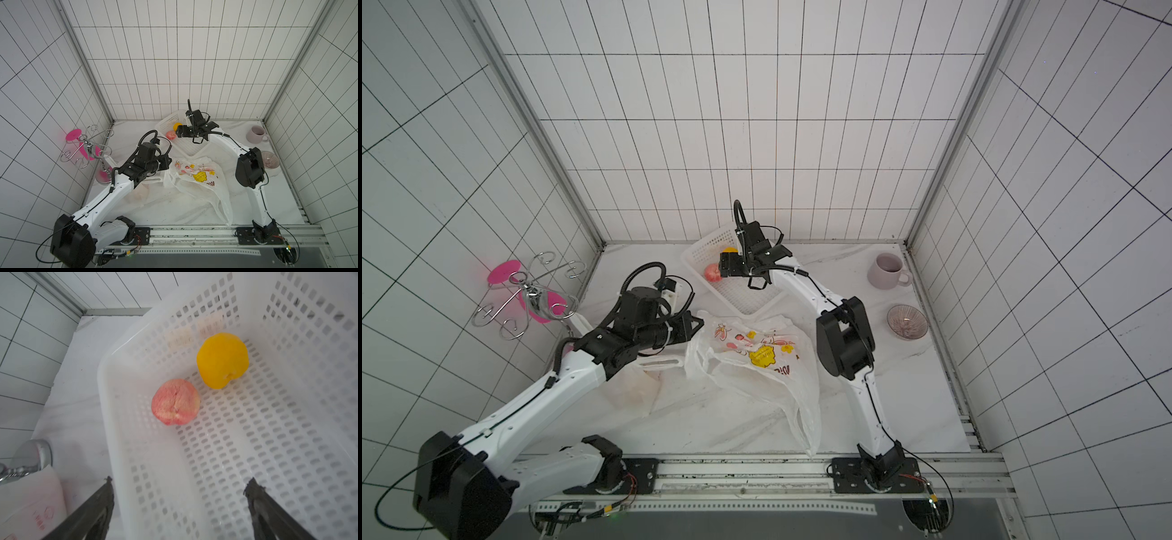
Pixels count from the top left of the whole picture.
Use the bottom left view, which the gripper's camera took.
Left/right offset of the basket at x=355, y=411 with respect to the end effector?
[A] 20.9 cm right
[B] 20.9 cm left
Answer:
A
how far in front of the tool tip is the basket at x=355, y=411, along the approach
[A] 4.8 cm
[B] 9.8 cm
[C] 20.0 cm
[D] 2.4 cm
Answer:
B
